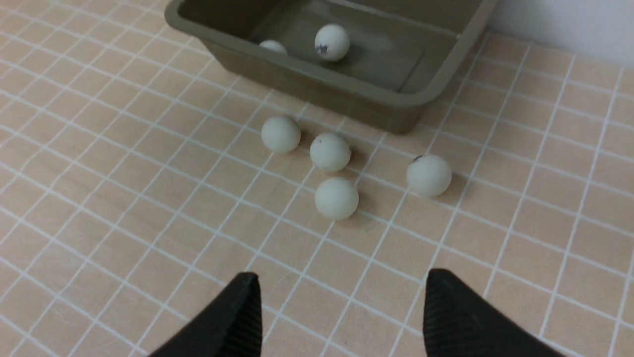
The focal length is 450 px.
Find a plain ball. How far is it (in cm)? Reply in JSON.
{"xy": [280, 129], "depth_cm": 43.7}
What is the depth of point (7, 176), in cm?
48.6
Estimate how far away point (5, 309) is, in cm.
40.9
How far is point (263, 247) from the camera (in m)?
0.41
